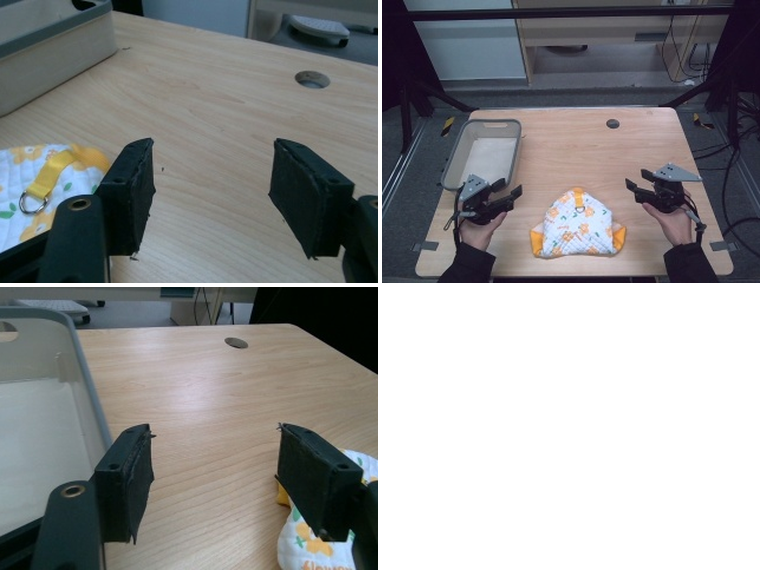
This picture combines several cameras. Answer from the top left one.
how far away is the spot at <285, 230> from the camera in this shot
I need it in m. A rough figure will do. The spot at <285, 230> sits about 0.22 meters away.
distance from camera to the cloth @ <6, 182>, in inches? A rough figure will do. It's about 9 inches away.
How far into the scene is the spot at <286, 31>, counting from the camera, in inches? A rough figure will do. Maybe 69 inches.
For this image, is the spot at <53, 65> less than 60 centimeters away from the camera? Yep.
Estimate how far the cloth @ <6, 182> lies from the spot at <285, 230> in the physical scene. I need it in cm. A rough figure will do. Approximately 24 centimeters.
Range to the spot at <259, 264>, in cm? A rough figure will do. Close to 20 centimeters.
